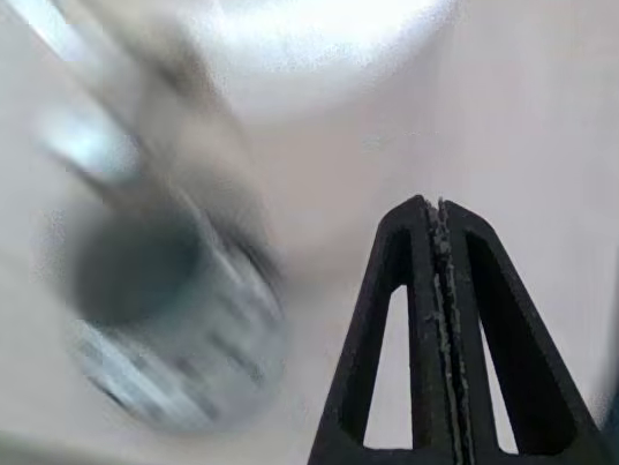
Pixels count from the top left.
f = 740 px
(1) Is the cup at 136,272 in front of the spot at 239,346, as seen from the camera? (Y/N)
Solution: Y
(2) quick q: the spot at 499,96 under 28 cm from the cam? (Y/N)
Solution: N
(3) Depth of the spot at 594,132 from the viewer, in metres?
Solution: The depth is 0.557 m.
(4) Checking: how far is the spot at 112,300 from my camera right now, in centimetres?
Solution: Looks like 35.8 cm.
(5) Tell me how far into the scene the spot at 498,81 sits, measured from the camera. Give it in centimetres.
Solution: The spot at 498,81 sits about 57.7 cm away.
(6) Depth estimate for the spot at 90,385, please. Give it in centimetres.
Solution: Close to 50.5 cm.
